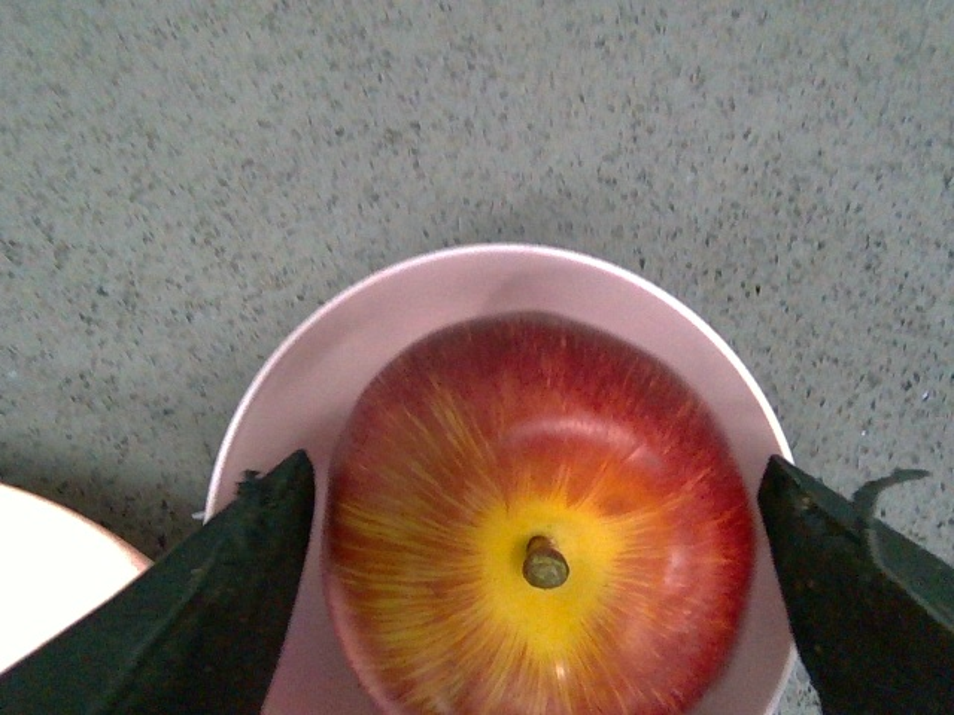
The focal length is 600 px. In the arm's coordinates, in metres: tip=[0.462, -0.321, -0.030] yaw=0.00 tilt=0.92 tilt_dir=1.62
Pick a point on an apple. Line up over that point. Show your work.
Apple: pixel (540, 560)
Spot straight below the gripper: (536, 474)
Error right in the image ≈ -0.001 m
Error up in the image ≈ -0.016 m
Image right, in the arm's axes = (cos(yaw), sin(yaw)) = (cos(0.00), sin(0.00)) = (1.000, 0.000)
Image up, in the arm's axes = (-sin(yaw), cos(yaw)) = (0.000, 1.000)
Move = error right × image right + error up × image up = -0.001 × (1.000, 0.000) + (-0.016) × (0.000, 1.000) = (-0.001, -0.016) m
New position = tip + move = (0.462, -0.321) + (-0.001, -0.016) = (0.461, -0.337) m
Distance to move = √((-0.001)² + (-0.016)²) = 0.016 m
Lined up already (within 0.02 m)? 0.016 < 0.02, so yes
